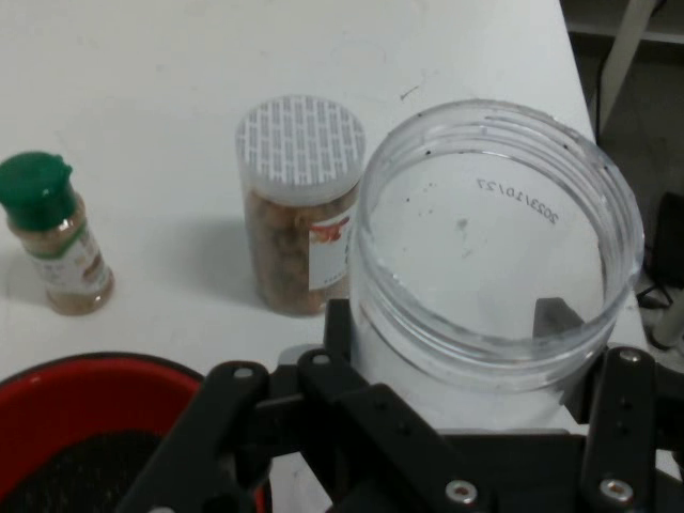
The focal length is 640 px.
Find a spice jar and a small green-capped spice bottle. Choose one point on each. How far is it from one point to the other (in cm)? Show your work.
Spice jar: at (300, 143), depth ≈ 31.5 cm
Small green-capped spice bottle: at (46, 213), depth ≈ 32.2 cm
Difference in the image plane ≈ 13.0 cm
Depth difference = 32.2 - 31.5 = 0.7 cm
Total distance = √(difference in the image plane² + depth difference²) = √(13.0² + 0.7²) = 13.0 cm
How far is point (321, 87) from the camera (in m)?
0.524
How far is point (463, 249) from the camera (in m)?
0.190
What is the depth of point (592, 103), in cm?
123.6
